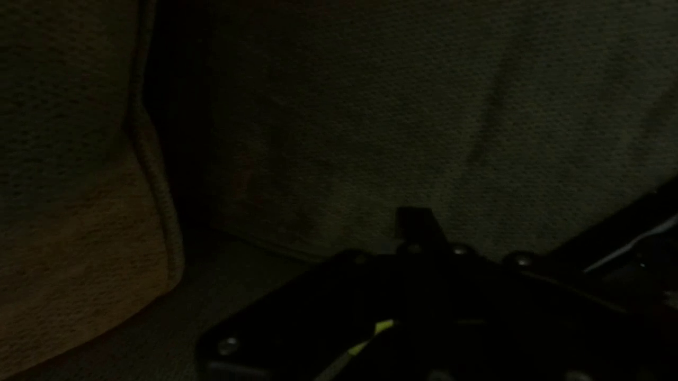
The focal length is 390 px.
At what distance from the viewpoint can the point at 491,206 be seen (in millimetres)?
217

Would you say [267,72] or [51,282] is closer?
[51,282]

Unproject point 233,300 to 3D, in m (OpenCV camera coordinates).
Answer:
(-0.069, 0.070, 0.249)

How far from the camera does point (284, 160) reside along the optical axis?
23.7cm

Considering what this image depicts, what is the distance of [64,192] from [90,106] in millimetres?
36

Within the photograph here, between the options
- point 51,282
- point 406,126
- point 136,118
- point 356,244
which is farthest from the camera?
point 356,244

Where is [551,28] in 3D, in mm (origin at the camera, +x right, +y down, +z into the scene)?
(100, -78, 185)

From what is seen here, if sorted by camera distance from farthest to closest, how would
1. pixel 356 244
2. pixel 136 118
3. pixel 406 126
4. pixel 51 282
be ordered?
pixel 356 244, pixel 406 126, pixel 136 118, pixel 51 282

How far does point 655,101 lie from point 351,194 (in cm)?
15.7

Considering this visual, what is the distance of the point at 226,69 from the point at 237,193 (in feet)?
0.26

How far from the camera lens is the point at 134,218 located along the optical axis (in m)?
0.20

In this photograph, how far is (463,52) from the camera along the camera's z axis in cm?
19.7

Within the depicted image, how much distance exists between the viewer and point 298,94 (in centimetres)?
22.2

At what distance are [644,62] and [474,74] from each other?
7.5cm

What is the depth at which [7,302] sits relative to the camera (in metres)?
0.16

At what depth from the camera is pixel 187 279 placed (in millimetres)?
258

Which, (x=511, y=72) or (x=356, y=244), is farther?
(x=356, y=244)

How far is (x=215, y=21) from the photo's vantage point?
0.22 meters

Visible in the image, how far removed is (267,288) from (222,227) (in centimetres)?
5.6

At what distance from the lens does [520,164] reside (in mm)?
206

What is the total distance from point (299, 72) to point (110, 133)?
0.10 metres

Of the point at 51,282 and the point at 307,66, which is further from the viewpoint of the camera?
the point at 307,66

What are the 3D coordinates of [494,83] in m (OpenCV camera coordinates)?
(0.078, -0.055, 0.198)
